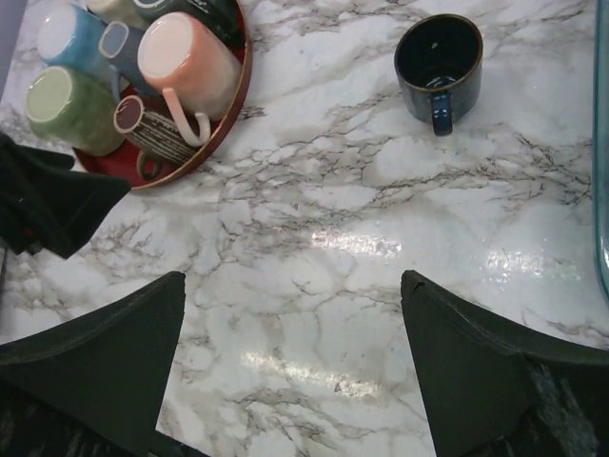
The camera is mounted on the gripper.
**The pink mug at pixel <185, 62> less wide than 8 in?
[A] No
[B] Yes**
B

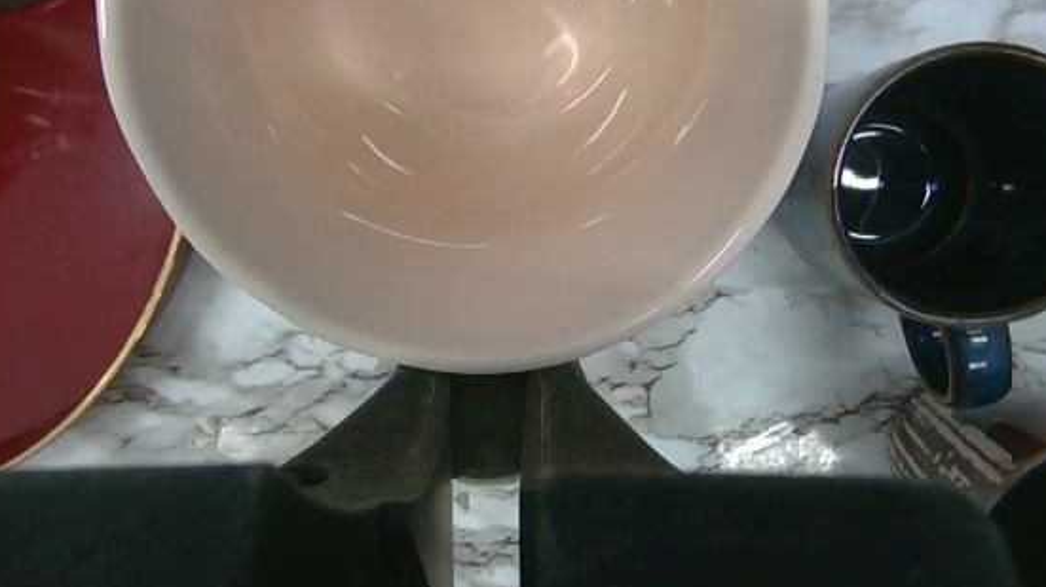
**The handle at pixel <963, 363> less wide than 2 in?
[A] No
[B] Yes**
B

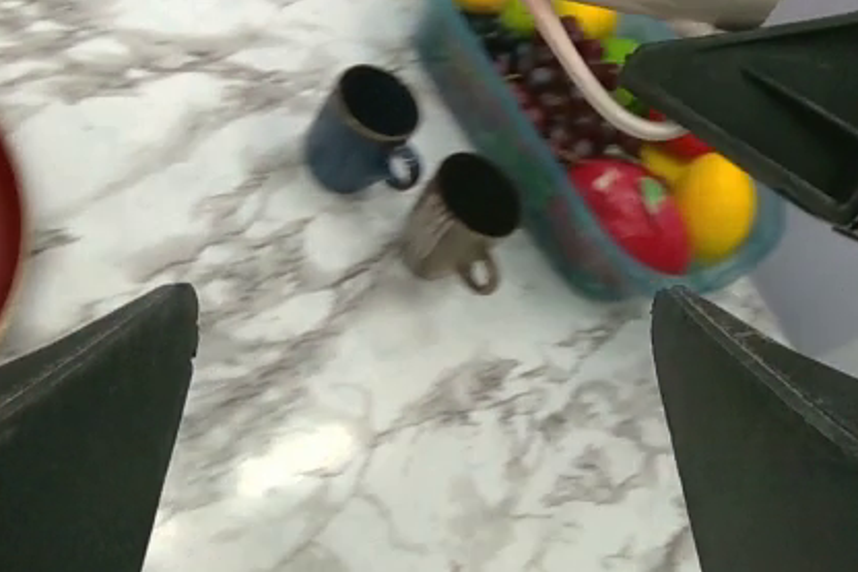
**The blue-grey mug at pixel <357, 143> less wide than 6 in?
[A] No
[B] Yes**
B

